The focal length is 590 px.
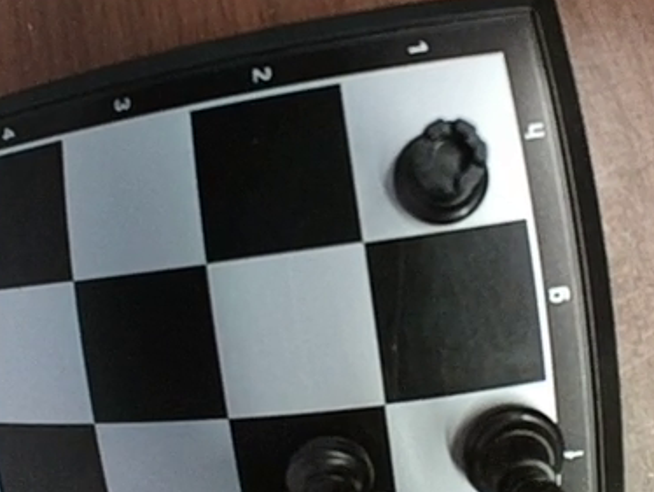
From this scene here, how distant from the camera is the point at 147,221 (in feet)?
0.387

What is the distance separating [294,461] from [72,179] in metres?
0.075

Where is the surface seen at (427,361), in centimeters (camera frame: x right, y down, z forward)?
(1.9, 2.2, 11.0)

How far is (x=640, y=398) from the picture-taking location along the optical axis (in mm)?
119

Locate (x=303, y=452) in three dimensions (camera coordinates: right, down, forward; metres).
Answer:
(-0.004, 0.038, 0.105)

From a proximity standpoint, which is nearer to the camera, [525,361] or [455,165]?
[455,165]

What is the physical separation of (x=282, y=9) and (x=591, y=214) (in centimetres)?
8.3

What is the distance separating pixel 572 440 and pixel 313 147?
0.253 ft

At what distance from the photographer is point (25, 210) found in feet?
0.401

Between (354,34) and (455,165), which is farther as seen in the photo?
(354,34)

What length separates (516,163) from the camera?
108 mm

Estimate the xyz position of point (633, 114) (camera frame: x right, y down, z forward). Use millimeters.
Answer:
(70, -29, 120)

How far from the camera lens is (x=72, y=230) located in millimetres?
120

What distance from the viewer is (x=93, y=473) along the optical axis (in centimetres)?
11.9

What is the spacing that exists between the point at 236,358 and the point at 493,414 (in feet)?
0.167

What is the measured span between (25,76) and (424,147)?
0.116 m

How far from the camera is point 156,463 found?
117mm

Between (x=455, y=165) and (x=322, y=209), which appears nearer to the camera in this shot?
(x=455, y=165)

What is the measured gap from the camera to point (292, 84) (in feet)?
0.374

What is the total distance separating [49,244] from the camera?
0.121 meters

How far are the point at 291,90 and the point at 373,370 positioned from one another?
57 millimetres
